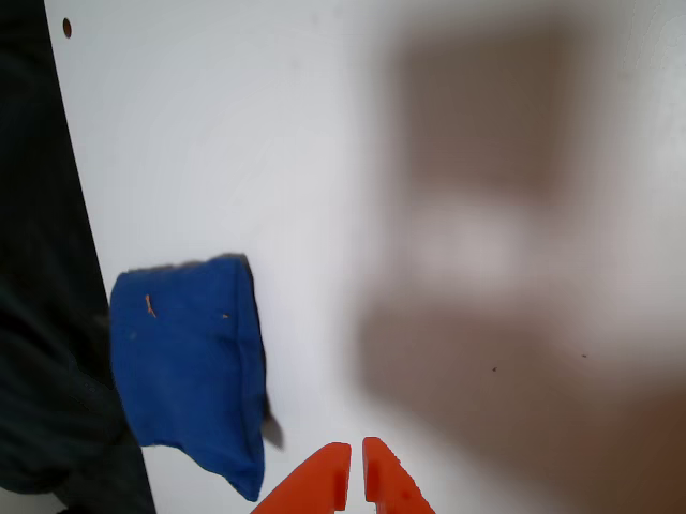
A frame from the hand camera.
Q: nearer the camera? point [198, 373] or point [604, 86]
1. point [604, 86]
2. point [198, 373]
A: 1. point [604, 86]
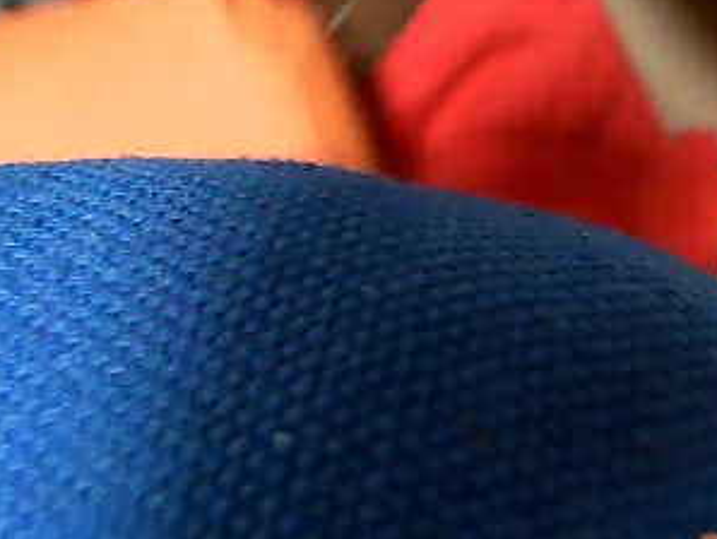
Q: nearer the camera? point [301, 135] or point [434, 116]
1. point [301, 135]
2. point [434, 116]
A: 1. point [301, 135]
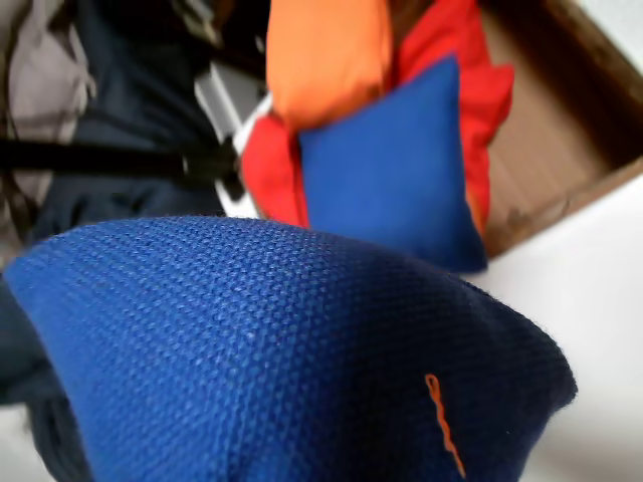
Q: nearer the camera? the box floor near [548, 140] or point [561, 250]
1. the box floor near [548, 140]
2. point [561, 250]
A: 1. the box floor near [548, 140]
